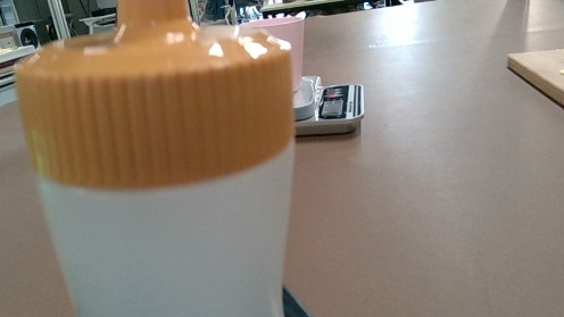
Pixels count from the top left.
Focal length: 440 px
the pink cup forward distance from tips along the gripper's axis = 33.8 centimeters
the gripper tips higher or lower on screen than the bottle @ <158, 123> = lower
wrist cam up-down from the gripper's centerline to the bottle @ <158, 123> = 7.2 centimeters up
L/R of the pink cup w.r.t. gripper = right
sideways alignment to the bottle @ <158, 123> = 0.2 centimeters left
